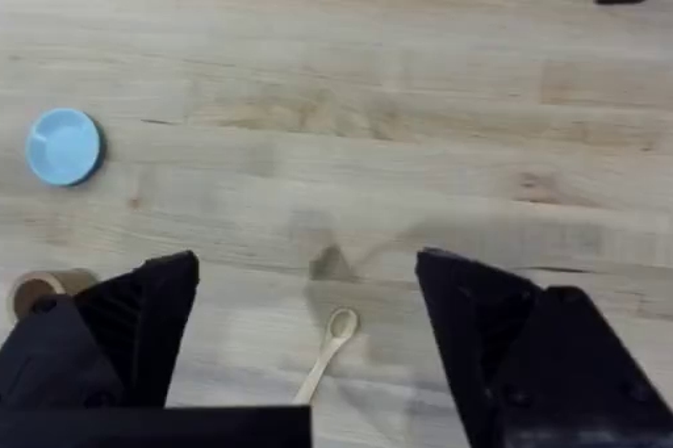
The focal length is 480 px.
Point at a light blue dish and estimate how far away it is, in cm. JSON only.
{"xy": [63, 139], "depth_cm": 49.3}
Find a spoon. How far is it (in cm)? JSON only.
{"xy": [343, 322], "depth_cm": 44.8}
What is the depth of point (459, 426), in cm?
43.2
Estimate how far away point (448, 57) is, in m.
0.45
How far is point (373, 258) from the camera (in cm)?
45.0
